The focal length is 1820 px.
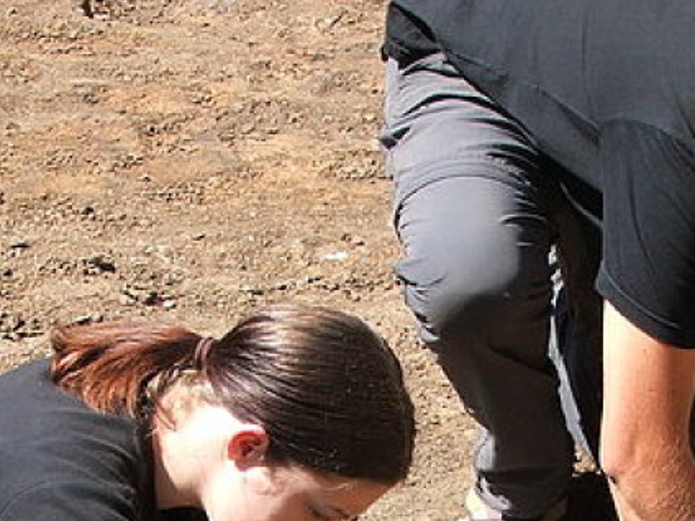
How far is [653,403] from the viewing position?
2372 mm

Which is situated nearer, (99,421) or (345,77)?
(99,421)

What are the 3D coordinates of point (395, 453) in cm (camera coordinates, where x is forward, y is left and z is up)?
(200, -5, -21)

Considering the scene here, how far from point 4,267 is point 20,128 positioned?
2.52ft

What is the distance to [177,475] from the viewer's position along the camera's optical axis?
6.66 feet

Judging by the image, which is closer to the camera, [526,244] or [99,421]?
[99,421]

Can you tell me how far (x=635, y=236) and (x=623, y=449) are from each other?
29 cm

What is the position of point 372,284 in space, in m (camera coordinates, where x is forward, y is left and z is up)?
(4.03, -0.06, -0.05)

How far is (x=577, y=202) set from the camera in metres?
2.81

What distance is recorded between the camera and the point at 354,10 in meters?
5.53

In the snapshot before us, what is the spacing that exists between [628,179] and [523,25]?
434 millimetres

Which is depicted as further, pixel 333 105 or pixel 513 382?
pixel 333 105

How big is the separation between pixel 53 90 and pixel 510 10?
240 centimetres

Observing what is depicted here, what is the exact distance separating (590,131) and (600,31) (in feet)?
0.46

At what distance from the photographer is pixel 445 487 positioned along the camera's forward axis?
3383 mm

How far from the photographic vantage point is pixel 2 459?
1.99m

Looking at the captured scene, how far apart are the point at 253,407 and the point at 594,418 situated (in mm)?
1349

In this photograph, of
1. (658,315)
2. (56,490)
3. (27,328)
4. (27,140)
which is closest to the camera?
(56,490)

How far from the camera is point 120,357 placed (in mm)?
2077

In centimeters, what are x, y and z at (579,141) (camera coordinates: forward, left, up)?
(261, -33, 17)

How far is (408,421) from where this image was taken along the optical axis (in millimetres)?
2016

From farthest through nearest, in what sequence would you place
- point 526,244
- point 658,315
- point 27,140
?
point 27,140
point 526,244
point 658,315

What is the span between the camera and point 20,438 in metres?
2.00
